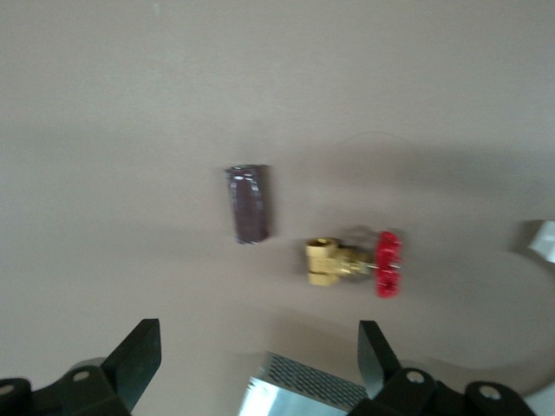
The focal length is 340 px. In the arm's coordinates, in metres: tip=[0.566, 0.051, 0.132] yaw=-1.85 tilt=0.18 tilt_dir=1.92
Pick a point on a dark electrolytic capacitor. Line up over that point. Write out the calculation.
Dark electrolytic capacitor: at (244, 177)
Spot straight below the gripper: (290, 252)
Offset right in the picture ≈ -0.033 m
Offset up in the picture ≈ 0.069 m
Picture right, in the arm's axes = (cos(yaw), sin(yaw)) = (cos(-1.85), sin(-1.85)) = (-0.276, -0.961)
Picture up, in the arm's axes = (-sin(yaw), cos(yaw)) = (0.961, -0.276)
Move = offset right × picture right + offset up × picture up = -0.033 × (-0.276, -0.961) + 0.069 × (0.961, -0.276) = (0.075, 0.013) m
Target = tip + move = (0.566, 0.051) + (0.075, 0.013) = (0.641, 0.064) m
Distance to move = √(0.075² + 0.013²) = 0.076 m
Lined up before the move (within 0.02 m)? 0.076 ≥ 0.02, so no
